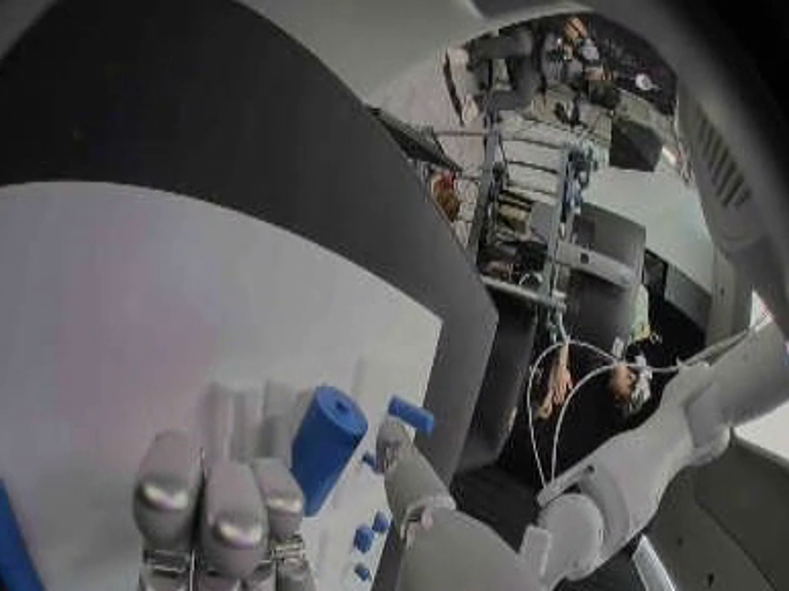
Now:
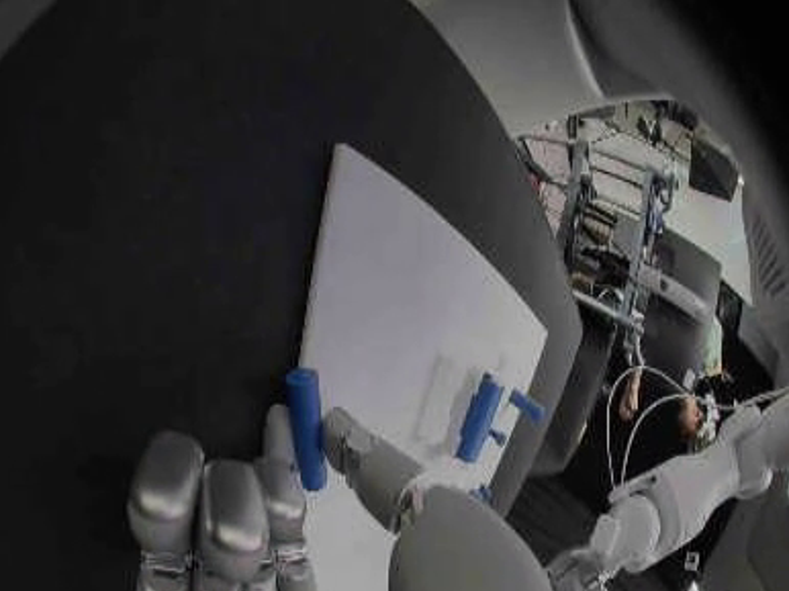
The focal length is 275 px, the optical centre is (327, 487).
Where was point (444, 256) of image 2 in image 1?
[185, 247]
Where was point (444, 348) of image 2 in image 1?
[226, 377]
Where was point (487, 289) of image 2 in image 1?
[303, 273]
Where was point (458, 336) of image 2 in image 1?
[253, 352]
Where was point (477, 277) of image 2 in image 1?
[274, 260]
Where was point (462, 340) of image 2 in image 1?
[265, 355]
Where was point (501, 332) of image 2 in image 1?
[352, 328]
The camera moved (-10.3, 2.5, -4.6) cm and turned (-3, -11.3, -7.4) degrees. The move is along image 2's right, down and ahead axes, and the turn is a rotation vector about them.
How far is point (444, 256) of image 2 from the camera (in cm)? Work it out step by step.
Match in image 1: (185, 247)
Lens distortion: too large to triangulate
Estimated depth ≈ 13.9 cm
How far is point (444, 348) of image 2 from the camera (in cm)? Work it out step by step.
Match in image 1: (226, 377)
Lens distortion: too large to triangulate
Estimated depth ≈ 17.9 cm
